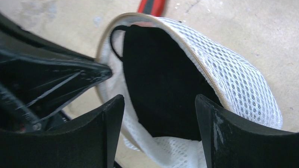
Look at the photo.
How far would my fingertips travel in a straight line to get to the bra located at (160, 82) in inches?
0.9 inches

